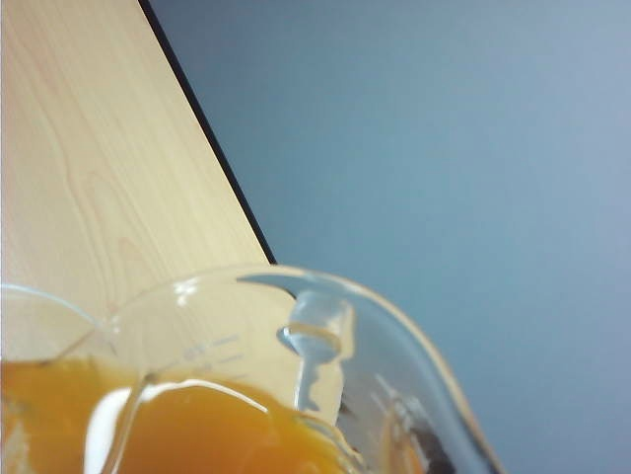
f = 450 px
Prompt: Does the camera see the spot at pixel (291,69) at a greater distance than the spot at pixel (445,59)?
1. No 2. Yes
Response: 2

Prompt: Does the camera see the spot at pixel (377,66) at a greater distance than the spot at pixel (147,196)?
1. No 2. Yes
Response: 2

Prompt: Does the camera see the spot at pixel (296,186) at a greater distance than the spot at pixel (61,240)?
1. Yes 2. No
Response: 1

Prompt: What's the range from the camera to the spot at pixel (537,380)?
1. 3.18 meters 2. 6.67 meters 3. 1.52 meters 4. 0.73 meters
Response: 3

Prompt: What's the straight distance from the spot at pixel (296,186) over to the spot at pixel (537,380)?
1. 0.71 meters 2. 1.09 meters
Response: 2

